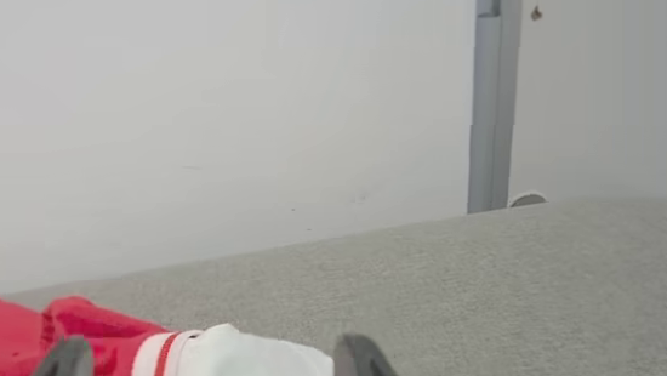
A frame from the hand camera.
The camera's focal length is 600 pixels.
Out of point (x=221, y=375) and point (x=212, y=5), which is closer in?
Point (x=221, y=375)

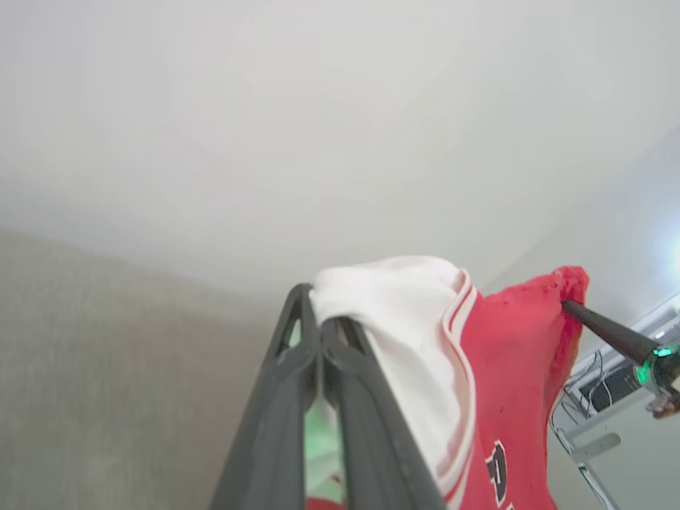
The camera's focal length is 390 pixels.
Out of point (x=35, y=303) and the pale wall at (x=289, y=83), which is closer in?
Point (x=35, y=303)

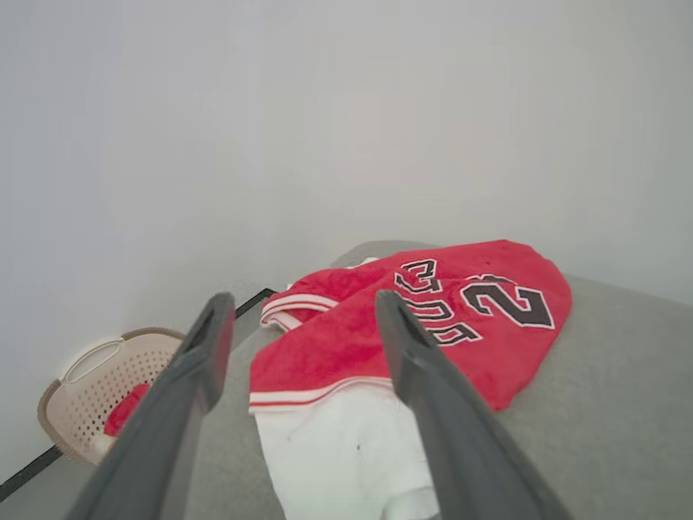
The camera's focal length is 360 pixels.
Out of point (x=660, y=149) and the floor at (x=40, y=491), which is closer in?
Point (x=660, y=149)

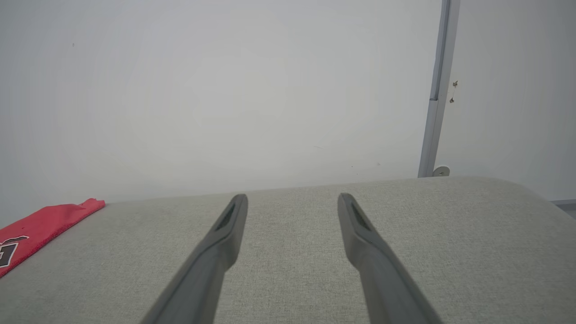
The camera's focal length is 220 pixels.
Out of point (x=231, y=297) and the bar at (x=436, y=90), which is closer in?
Point (x=231, y=297)

